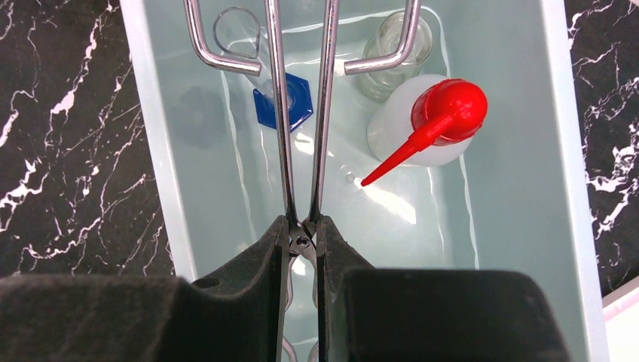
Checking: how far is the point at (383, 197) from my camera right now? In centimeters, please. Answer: 30.4 cm, roughly.
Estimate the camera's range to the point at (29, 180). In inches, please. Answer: The point at (29, 180) sits about 12.2 in away.
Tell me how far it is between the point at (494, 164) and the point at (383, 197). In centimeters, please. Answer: ~10.6 cm
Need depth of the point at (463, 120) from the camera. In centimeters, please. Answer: Depth: 15.7 cm.
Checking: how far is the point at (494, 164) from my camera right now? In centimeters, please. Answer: Somewhere near 22.1 cm.
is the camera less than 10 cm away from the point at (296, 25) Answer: No.
